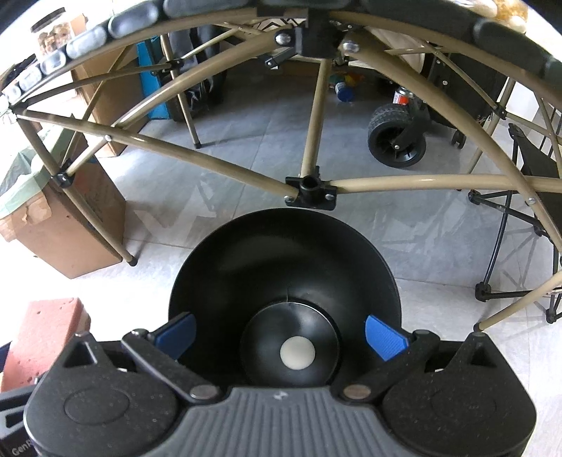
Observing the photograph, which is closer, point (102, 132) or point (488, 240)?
point (102, 132)

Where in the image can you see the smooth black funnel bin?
[285, 260]

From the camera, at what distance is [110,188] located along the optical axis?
0.581 m

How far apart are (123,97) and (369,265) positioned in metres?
0.965

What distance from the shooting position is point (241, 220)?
0.271 m

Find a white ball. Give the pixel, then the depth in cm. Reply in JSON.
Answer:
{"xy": [297, 352], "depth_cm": 44.6}

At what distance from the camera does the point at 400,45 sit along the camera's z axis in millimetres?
407

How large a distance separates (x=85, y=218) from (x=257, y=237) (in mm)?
412

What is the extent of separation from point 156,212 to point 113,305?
0.271 metres

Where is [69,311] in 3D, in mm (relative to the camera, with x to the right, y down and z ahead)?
(-169, 46, 151)

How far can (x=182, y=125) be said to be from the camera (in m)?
0.834

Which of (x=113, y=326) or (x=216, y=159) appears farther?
(x=113, y=326)

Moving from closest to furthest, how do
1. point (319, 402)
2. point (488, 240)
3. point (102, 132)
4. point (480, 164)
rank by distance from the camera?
point (319, 402) < point (102, 132) < point (488, 240) < point (480, 164)

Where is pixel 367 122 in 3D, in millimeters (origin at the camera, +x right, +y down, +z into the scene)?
(300, -457, 795)

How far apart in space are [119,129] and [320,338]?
0.444 meters

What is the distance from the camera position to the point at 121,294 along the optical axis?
1.746ft

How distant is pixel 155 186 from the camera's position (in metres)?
0.690

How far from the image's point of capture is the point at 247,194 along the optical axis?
2.137ft

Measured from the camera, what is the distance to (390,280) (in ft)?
0.771
